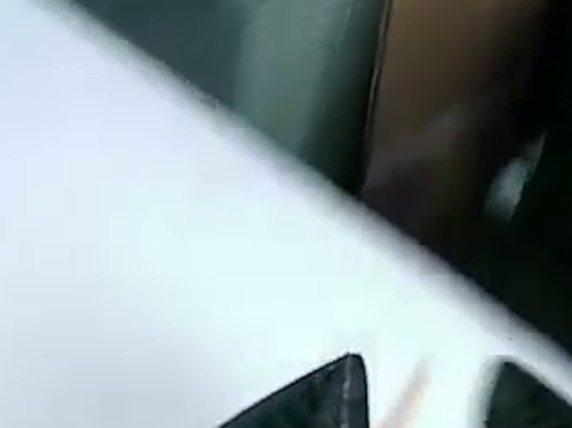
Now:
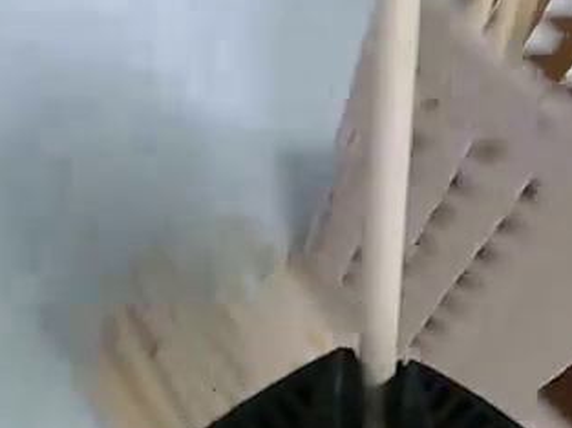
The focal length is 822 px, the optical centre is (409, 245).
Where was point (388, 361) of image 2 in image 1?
moved
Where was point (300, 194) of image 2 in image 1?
out of view
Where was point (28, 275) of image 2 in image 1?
out of view
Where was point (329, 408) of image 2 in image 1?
on the gripper
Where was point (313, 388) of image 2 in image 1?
on the gripper
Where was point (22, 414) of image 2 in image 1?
out of view
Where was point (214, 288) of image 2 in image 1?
out of view
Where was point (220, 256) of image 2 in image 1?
out of view
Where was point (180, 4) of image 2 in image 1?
out of view
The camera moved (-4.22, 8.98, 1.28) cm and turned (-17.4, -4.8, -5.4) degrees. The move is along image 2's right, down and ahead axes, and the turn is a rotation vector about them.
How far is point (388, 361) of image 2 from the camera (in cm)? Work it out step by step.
Match in image 1: it moved, so can't triangulate
Depth ≈ 13.5 cm
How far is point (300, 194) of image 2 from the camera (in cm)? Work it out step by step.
Match in image 1: out of view, so can't triangulate
Depth ≈ 31.3 cm
